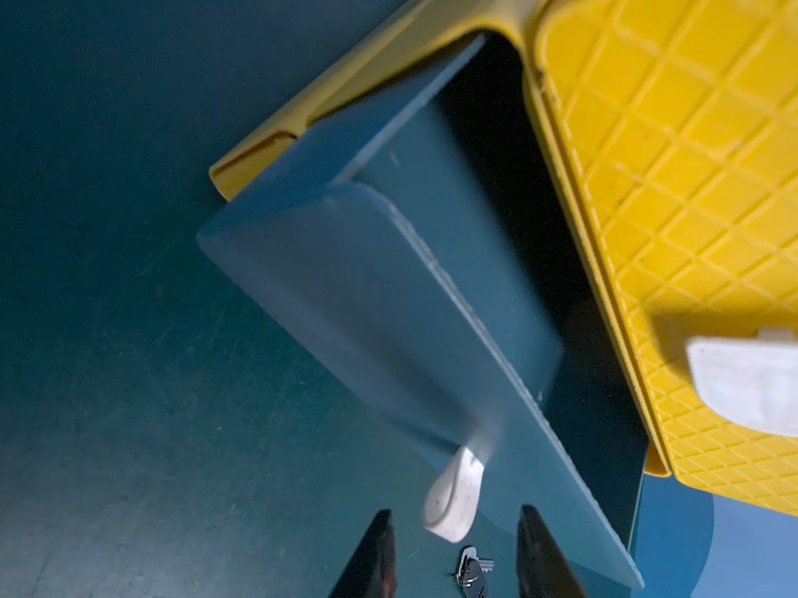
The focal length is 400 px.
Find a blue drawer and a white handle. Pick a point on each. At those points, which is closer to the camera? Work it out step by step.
Blue drawer: pixel (388, 297), depth ≈ 7.6 cm
White handle: pixel (451, 486), depth ≈ 12.0 cm
Depths: 7.6 < 12.0
Closer: blue drawer
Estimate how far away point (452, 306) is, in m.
0.070
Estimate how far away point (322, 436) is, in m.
0.205
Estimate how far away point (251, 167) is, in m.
0.144
